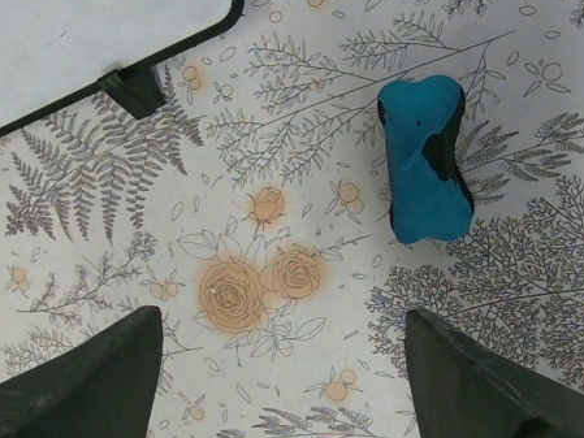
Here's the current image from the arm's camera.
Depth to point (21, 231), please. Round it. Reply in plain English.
Its depth is about 36 cm.
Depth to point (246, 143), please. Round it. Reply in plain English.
Its depth is about 30 cm.
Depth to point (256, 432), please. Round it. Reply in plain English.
Its depth is about 32 cm.
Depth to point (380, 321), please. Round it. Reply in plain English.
Its depth is about 29 cm.
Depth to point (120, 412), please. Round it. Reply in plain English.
Its depth is about 11 cm.
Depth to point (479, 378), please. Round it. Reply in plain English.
Its depth is about 9 cm.
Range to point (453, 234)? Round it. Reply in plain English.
It's about 25 cm away.
